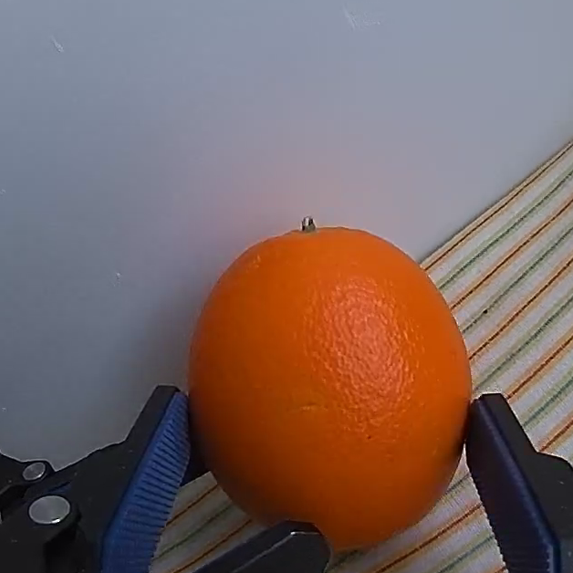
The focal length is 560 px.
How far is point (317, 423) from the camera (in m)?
0.096
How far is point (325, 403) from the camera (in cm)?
9.6
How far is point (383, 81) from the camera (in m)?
0.128
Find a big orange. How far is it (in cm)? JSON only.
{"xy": [327, 363], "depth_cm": 9.8}
